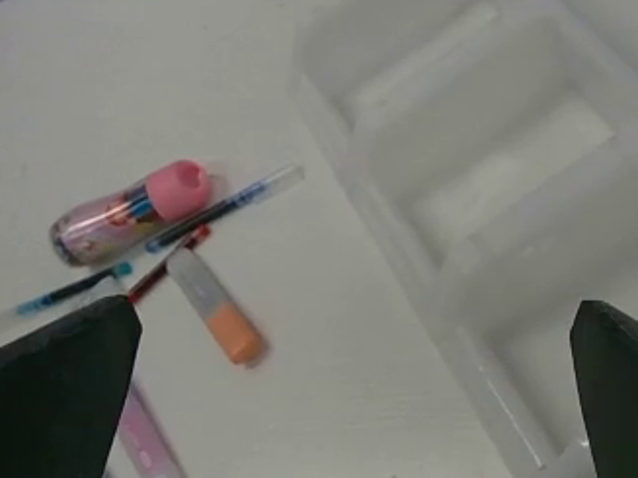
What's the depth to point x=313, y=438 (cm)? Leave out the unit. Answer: 49.3
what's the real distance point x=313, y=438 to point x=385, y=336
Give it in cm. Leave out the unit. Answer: 7.9
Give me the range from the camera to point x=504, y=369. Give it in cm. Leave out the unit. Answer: 44.8
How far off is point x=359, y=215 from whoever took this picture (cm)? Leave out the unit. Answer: 50.8
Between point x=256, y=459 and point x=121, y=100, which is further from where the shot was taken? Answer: point x=121, y=100
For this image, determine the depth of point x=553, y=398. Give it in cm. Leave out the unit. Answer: 42.9
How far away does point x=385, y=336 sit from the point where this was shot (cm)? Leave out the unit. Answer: 49.9
